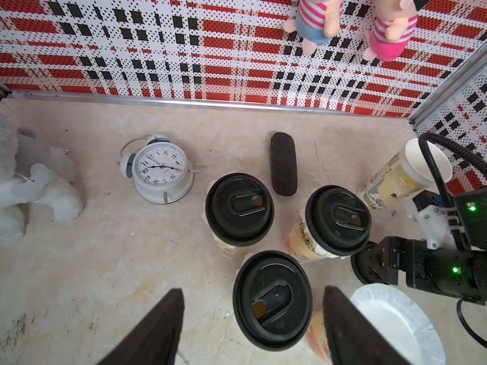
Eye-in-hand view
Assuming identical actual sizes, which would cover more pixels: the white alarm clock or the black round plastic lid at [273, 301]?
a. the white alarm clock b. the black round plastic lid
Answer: b
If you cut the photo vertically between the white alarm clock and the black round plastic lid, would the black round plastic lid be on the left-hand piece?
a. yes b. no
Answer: b
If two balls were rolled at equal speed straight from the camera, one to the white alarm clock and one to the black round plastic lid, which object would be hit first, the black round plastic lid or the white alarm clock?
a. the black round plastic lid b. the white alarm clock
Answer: a
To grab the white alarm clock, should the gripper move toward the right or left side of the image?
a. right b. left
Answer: b
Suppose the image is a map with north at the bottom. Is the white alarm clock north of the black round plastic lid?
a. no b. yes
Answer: a
